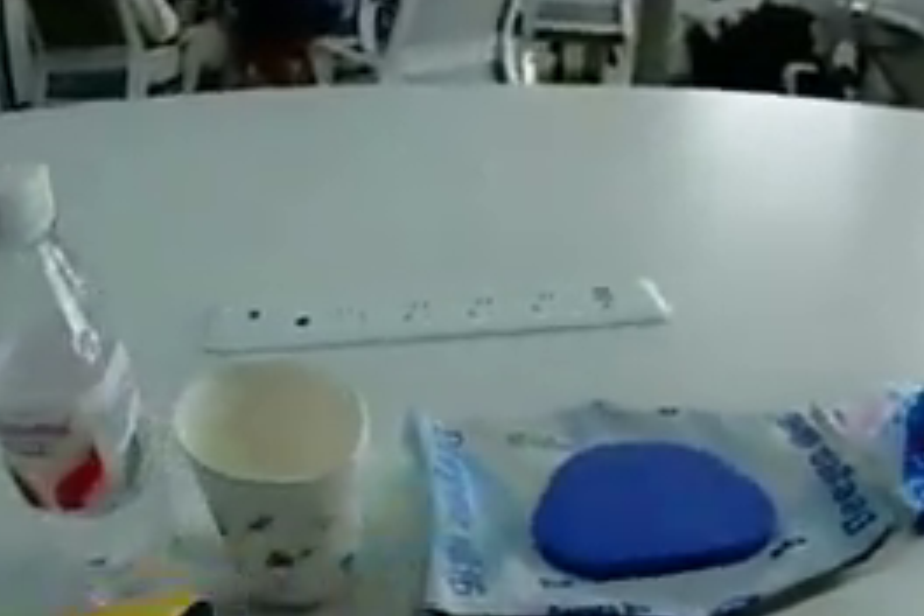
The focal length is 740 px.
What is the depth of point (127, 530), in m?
0.23
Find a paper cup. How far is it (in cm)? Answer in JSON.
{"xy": [267, 428], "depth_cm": 26.7}
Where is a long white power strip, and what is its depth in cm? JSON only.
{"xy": [274, 323], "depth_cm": 43.7}
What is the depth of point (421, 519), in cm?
31.6
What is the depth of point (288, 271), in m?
0.49
